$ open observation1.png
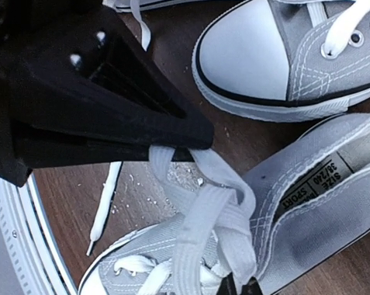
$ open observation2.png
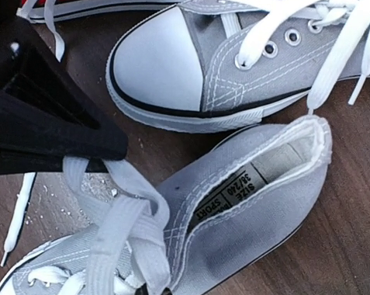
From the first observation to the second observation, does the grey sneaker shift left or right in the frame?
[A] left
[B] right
A
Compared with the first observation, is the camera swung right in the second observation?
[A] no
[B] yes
B
